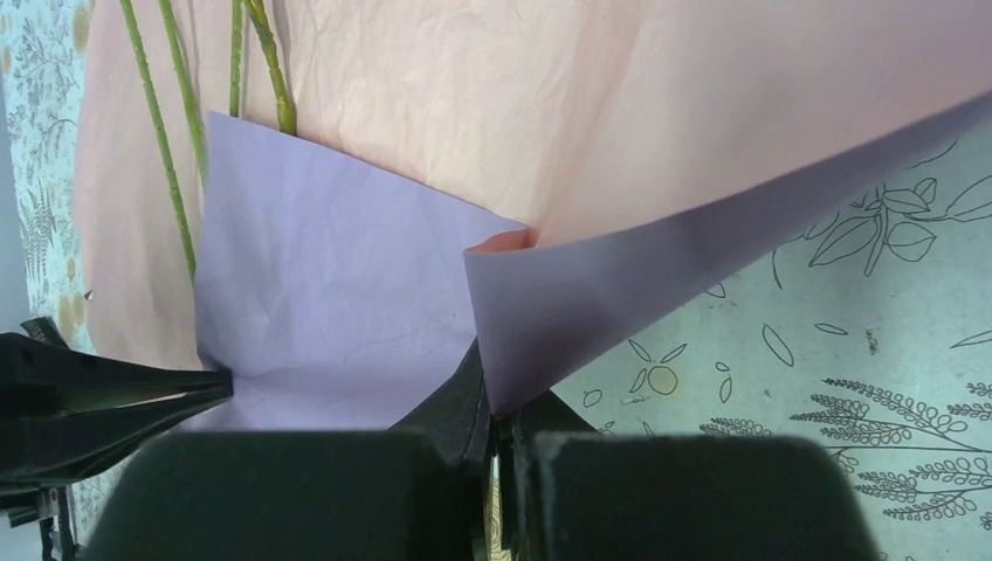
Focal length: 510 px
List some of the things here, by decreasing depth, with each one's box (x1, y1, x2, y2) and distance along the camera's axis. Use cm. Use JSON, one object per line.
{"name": "green flower stem", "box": [159, 0, 207, 188], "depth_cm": 31.9}
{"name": "green flower stem", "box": [229, 0, 243, 117], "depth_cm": 28.3}
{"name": "green flower stem", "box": [242, 0, 296, 136], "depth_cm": 26.6}

